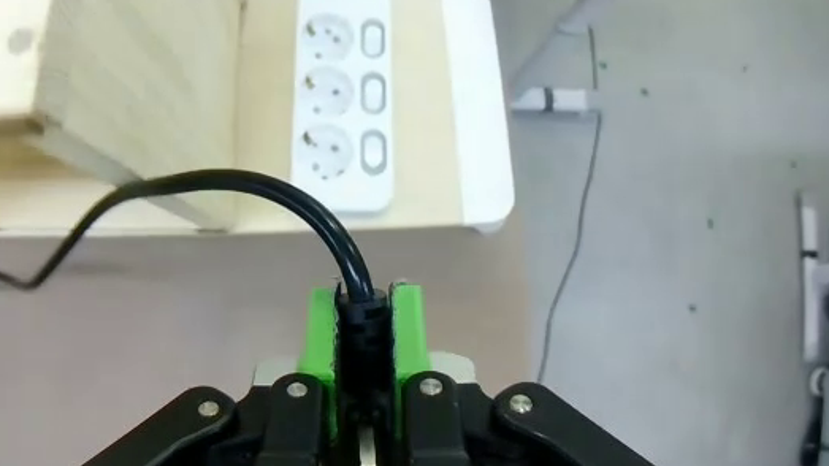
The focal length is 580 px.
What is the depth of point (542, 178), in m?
1.397
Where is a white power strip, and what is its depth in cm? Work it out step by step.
Location: (341, 143)
Edge pixels: (295, 95), (392, 95)
Size in pixels = 392 − 295 = 97 px
Real size ≈ 6.7 cm
Distance = focal length × real size ÷ size in pixels = 580 × 6.7 ÷ 97 = 40.1 cm
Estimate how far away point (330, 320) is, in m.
0.132
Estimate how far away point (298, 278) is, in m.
0.455
